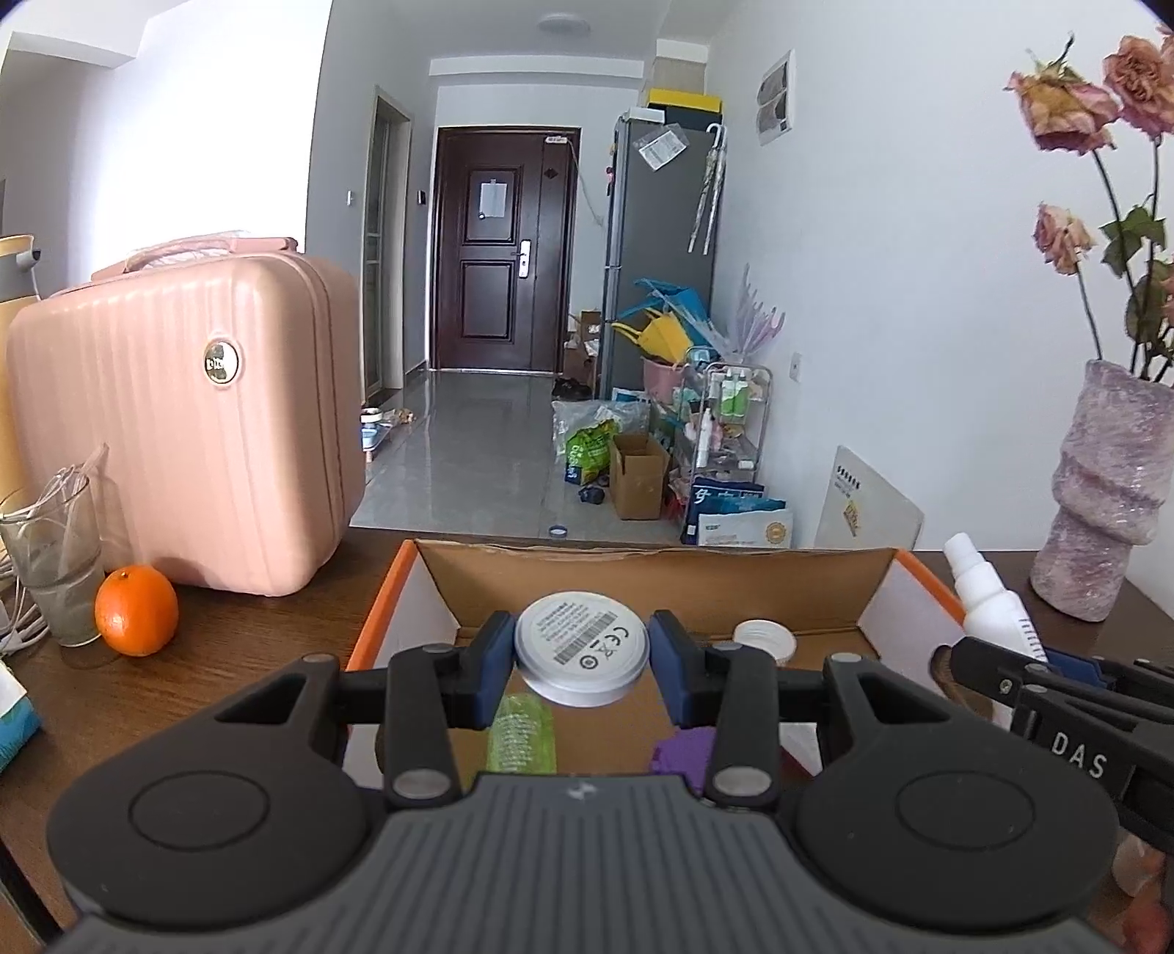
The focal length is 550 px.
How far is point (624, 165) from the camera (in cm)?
245.9
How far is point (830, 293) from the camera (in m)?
1.409
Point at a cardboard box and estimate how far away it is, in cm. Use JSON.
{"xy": [637, 459], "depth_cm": 212.6}
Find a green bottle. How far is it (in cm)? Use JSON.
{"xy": [523, 723], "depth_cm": 23.9}
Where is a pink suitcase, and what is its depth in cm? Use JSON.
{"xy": [213, 372], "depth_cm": 26.6}
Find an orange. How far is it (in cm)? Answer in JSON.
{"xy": [136, 607], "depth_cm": 25.3}
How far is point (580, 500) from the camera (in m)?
2.397
